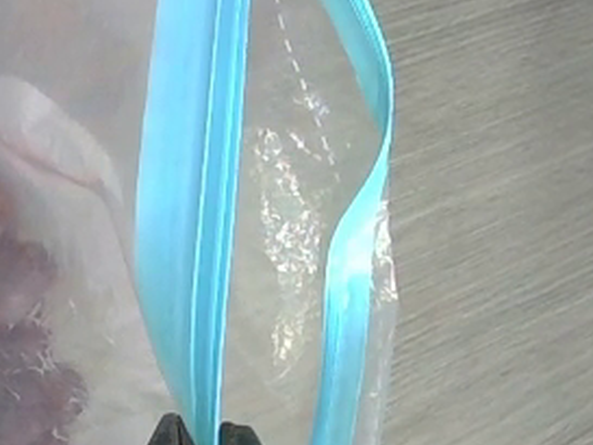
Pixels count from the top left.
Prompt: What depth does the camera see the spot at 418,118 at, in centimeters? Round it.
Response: It's 42 centimeters away.

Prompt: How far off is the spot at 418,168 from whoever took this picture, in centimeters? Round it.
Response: 42 centimeters or so.

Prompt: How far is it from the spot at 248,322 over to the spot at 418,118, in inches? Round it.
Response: Straight line: 5 inches.

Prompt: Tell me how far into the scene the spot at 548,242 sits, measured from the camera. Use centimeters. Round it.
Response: Roughly 48 centimeters from the viewpoint.

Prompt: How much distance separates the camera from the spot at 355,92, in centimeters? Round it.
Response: It's about 40 centimeters away.

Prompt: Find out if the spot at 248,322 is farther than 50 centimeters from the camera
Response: no

